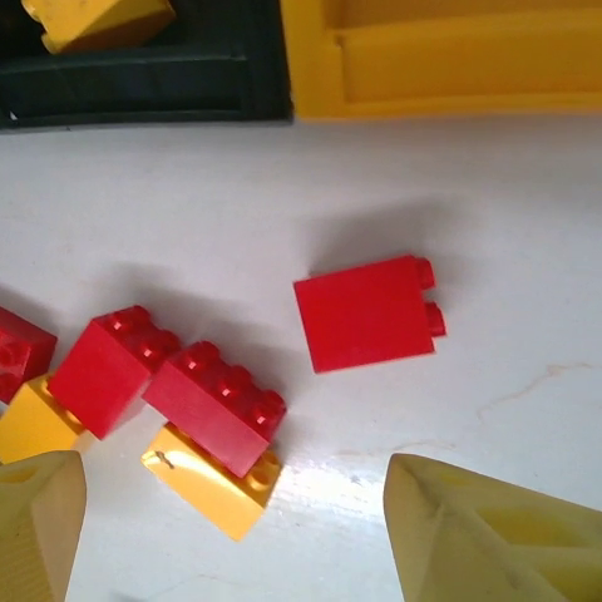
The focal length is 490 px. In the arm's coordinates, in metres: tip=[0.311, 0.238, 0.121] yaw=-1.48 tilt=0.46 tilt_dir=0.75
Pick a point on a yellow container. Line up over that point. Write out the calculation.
Yellow container: pixel (457, 63)
Going straight down, the gripper lands at: (312, 357)
Gap right in the image ≈ 0.043 m
Gap up in the image ≈ 0.093 m
Image right, in the arm's axes = (cos(yaw), sin(yaw)) = (cos(-1.48), sin(-1.48)) = (0.091, -0.996)
Image up, in the arm's axes = (-sin(yaw), cos(yaw)) = (0.996, 0.091)
Move = gap right × image right + gap up × image up = 0.043 × (0.091, -0.996) + 0.093 × (0.996, 0.091) = (0.097, -0.034) m
Target = tip + move = (0.311, 0.238) + (0.097, -0.034) = (0.408, 0.204) m
Length of the move = √(0.097² + (-0.034)²) = 0.103 m
Lined up before moving (within 0.02 m)? 0.103 ≥ 0.02, so no
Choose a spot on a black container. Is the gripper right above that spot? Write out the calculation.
Black container: pixel (143, 82)
Going straight down, the gripper lands at: (312, 357)
Gap right in the image ≈ -0.050 m
Gap up in the image ≈ 0.097 m
Image right, in the arm's axes = (cos(yaw), sin(yaw)) = (cos(-1.48), sin(-1.48)) = (0.091, -0.996)
Image up, in the arm's axes = (-sin(yaw), cos(yaw)) = (0.996, 0.091)
Move = gap right × image right + gap up × image up = -0.050 × (0.091, -0.996) + 0.097 × (0.996, 0.091) = (0.092, 0.059) m
Target = tip + move = (0.311, 0.238) + (0.092, 0.059) = (0.403, 0.297) m
Length of the move = √(0.092² + 0.059²) = 0.109 m
Lined up (within 0.02 m)? 0.109 ≥ 0.02, so no
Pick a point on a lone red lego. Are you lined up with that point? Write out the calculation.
Lone red lego: pixel (363, 314)
Going straight down, the gripper lands at: (312, 357)
Gap right in the image ≈ 0.019 m
Gap up in the image ≈ 0.022 m
Image right, in the arm's axes = (cos(yaw), sin(yaw)) = (cos(-1.48), sin(-1.48)) = (0.091, -0.996)
Image up, in the arm's axes = (-sin(yaw), cos(yaw)) = (0.996, 0.091)
Move = gap right × image right + gap up × image up = 0.019 × (0.091, -0.996) + 0.022 × (0.996, 0.091) = (0.024, -0.017) m
Target = tip + move = (0.311, 0.238) + (0.024, -0.017) = (0.335, 0.221) m
Length of the move = √(0.024² + (-0.017)²) = 0.029 m
Lined up (within 0.02 m)? 0.029 ≥ 0.02, so no
